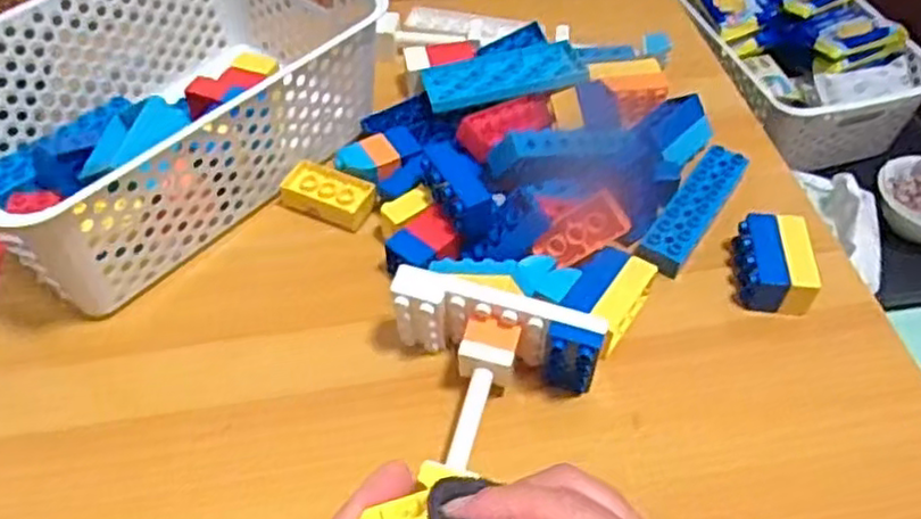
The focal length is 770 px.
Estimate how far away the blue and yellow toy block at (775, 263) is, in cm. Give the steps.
Edge pixels: (774, 213), (774, 312)
Physical size ≈ 6.8 cm
Size in pixels = 312 − 213 = 99 px
Depth = focal length × physical size / size in pixels = 770 × 6.8 / 99 = 52.9 cm
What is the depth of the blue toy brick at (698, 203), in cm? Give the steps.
Edge pixels: (742, 154), (659, 271)
Physical size ≈ 10.7 cm
Size in pixels = √((742 − 659)² + (271 − 154)²) = 143 px
Depth = focal length × physical size / size in pixels = 770 × 10.7 / 143 = 57.6 cm
